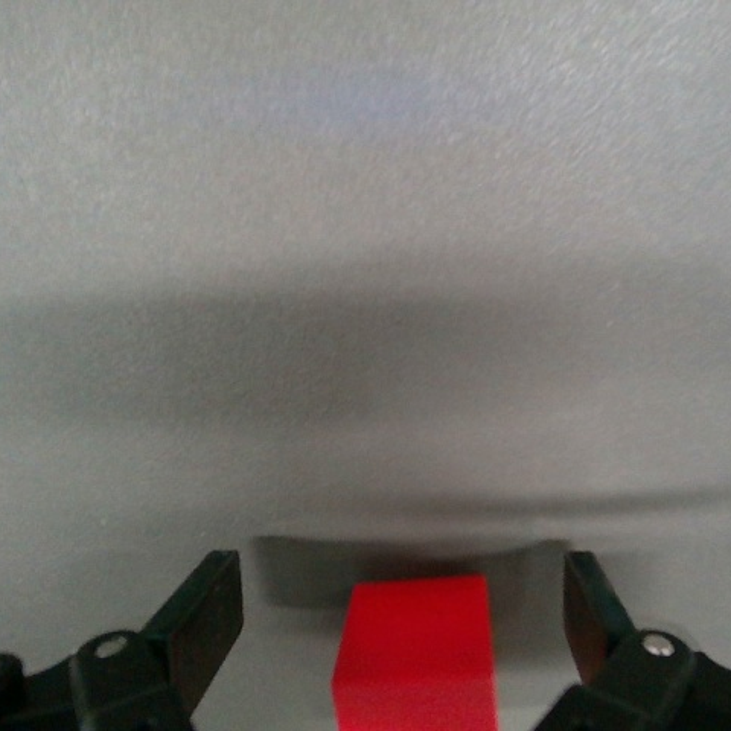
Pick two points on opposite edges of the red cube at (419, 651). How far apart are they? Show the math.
Physical size ~ 3.4 cm
Opposite edges: (338, 651), (492, 651)
Size in the image = 492 - 338 = 154 px
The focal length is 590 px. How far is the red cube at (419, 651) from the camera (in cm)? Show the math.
Distance from the camera = focal length * physical size / size in the image = 590 * 3.4 / 154 = 13.0 cm
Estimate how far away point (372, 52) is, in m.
0.12
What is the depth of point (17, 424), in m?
0.14
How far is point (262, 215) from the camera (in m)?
0.13
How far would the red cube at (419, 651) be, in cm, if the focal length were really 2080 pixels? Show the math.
Distance from the camera = focal length * physical size / size in the image = 2080 * 3.4 / 154 = 45.9 cm
